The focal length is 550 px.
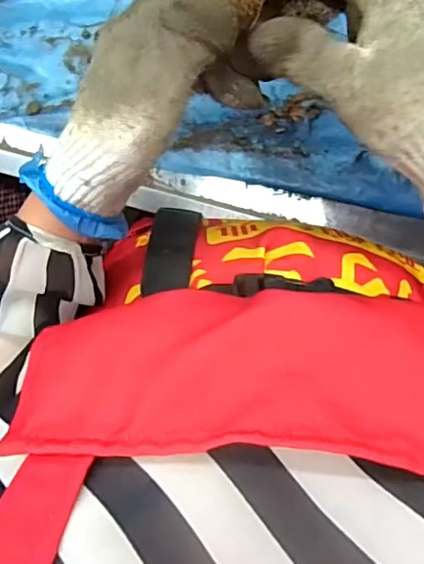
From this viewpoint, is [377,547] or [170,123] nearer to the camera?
[377,547]

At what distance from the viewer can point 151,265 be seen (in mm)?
343

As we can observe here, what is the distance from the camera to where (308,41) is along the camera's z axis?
0.827 ft

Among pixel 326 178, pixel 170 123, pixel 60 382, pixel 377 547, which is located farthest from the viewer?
pixel 326 178

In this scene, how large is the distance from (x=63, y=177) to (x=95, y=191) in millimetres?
19

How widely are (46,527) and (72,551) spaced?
0.012 metres

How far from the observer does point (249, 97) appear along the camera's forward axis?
0.996 ft

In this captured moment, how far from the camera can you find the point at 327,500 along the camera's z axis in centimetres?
18.5

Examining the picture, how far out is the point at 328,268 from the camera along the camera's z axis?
33.3 centimetres

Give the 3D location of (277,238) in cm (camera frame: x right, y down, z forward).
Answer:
(4.0, -2.7, 34.0)

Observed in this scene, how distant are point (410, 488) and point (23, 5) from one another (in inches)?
17.96

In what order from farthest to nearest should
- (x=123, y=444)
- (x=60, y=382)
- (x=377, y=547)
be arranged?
1. (x=60, y=382)
2. (x=123, y=444)
3. (x=377, y=547)

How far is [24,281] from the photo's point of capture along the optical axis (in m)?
0.287

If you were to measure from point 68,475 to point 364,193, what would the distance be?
344 mm

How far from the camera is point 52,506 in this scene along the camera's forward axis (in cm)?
18.4

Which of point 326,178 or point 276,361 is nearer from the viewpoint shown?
point 276,361

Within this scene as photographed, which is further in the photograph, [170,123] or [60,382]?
[170,123]

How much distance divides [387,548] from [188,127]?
0.355 meters

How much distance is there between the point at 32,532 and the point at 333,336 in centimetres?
12.4

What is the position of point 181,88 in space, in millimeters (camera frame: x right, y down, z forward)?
(-15, -95, 261)

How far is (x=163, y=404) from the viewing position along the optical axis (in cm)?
20.5

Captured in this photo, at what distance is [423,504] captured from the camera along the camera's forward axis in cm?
18.1

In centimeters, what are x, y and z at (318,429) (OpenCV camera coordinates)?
(3.4, 4.7, 19.0)
